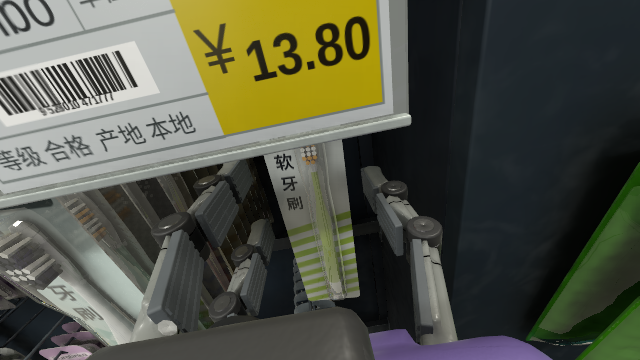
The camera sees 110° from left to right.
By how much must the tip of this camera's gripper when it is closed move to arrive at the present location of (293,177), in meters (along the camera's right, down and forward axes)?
(-0.015, -0.018, 0.022)

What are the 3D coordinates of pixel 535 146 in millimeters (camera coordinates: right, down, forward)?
(121, -19, 127)

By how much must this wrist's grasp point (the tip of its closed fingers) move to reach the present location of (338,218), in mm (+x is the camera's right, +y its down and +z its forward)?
(21, 17, 42)

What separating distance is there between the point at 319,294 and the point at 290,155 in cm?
16.8

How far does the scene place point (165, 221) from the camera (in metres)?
0.092

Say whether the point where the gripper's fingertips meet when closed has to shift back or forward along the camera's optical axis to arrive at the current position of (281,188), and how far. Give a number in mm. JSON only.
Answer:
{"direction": "forward", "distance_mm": 27}

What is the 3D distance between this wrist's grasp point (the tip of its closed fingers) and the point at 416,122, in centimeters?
11.3

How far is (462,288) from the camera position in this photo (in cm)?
18.2

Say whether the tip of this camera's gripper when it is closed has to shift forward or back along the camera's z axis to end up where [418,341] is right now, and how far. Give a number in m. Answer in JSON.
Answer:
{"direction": "back", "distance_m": 0.081}

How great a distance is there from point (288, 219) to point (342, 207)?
48 millimetres

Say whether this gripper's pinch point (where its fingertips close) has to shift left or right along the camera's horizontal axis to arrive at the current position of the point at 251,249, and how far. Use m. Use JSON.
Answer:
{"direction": "left", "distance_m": 0.039}

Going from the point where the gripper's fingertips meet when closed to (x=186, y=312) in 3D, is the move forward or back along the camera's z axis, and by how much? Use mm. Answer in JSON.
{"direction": "back", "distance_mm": 86}

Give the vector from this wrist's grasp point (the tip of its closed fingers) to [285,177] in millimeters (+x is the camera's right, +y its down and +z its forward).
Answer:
(-21, -18, 22)

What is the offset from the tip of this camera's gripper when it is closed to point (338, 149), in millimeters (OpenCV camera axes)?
(19, -38, 9)

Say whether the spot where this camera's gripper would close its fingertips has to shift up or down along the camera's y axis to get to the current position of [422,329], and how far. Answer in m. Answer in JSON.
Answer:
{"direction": "down", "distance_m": 0.029}

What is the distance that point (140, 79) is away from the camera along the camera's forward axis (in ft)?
0.121

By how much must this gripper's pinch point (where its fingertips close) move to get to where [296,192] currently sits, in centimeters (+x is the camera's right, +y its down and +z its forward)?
(-1.3, -0.6, 2.9)

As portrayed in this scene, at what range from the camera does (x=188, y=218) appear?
92 millimetres

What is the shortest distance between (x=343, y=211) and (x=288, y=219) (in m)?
0.048

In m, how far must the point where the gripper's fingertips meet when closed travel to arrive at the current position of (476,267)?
0.135
